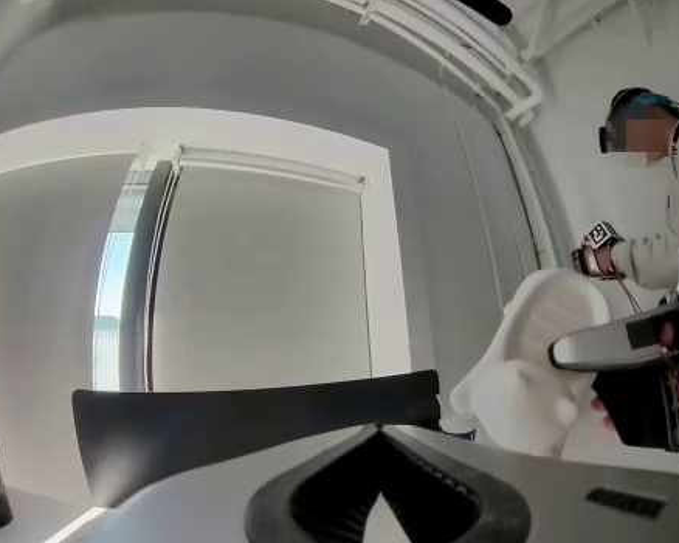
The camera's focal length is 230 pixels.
Say which is more distant from the camera: the point at 261,160 or the point at 458,188. Format: JSON
Answer:
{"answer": "point at 458,188"}
Depth of the point at 217,208 from the viewer in m? Format: JSON
Answer:
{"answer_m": 0.768}
Between the point at 182,179 and the point at 458,188, what's the distance in m? Format: JSON
Answer:
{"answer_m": 1.112}
What's the depth of the point at 182,179 in this frame in m? Format: JSON
Answer:
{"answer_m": 0.758}
